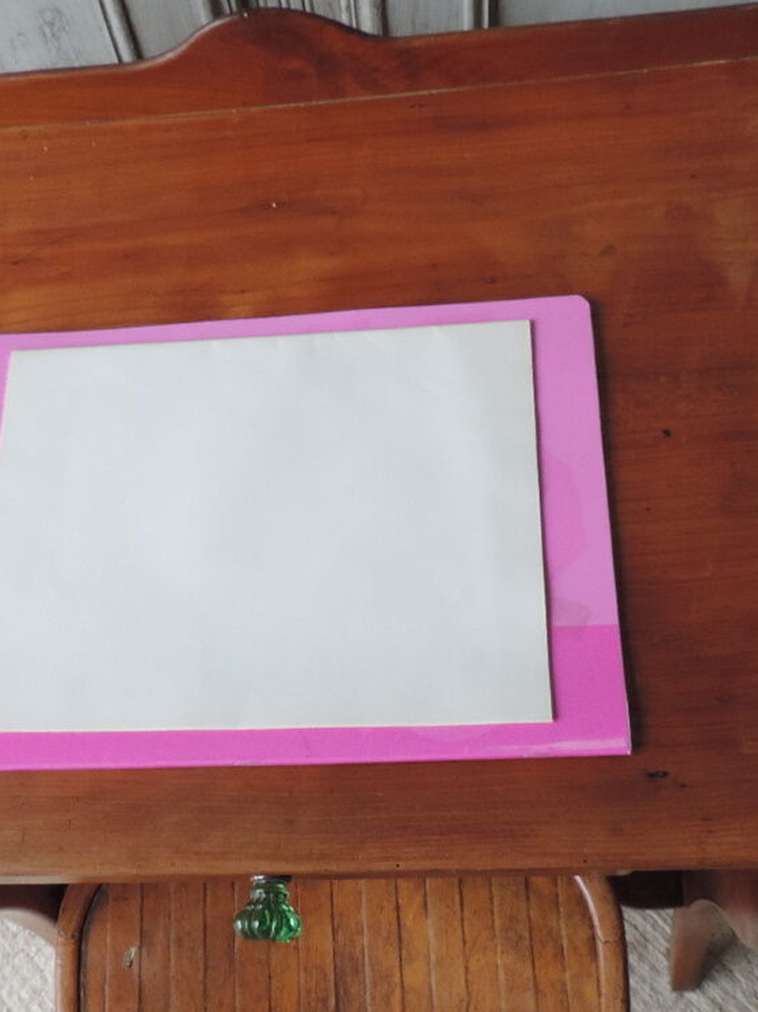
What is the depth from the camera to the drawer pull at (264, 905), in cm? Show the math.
Edge pixels: (233, 923), (303, 923)
Real size across the view ≈ 3.4 cm
Apparent size = 303 − 233 = 70 px
Focal length ≈ 1220 px
Distance from the camera = focal length × real size / apparent size = 1220 × 3.4 / 70 = 59.3 cm
